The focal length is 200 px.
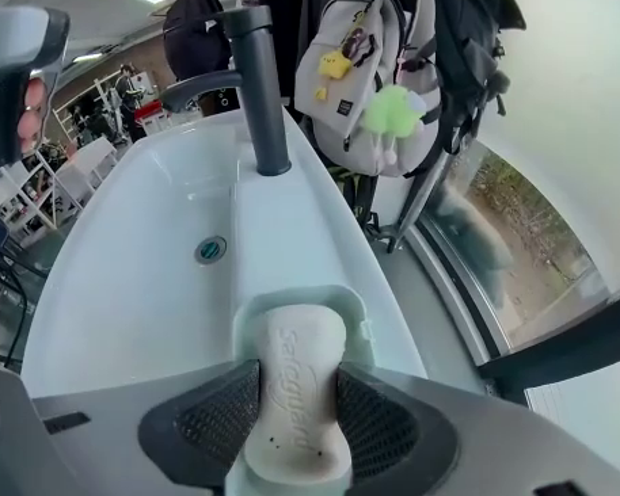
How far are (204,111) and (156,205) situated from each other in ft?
3.10

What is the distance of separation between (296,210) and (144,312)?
30.2 cm

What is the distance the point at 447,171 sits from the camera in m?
1.05

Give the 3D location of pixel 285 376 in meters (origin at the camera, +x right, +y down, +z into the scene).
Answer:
(-0.011, 0.061, 0.085)

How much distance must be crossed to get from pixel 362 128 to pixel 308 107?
176mm

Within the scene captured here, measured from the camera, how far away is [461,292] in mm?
882

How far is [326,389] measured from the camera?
8.5cm

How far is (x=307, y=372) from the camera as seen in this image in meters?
0.09

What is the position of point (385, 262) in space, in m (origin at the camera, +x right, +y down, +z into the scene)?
(0.430, 0.077, 1.118)

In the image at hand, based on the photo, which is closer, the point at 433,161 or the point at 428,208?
the point at 433,161

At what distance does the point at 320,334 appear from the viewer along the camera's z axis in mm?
90

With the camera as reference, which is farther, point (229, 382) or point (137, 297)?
point (137, 297)

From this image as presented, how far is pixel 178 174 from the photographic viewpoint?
41.2cm

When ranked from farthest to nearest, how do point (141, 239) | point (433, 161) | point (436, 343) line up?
point (436, 343), point (433, 161), point (141, 239)

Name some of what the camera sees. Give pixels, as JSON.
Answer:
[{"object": "pale green soap dish", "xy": [345, 304]}]

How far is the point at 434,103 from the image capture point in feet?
1.08

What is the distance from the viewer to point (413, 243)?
1143mm

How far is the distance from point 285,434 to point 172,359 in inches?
9.87
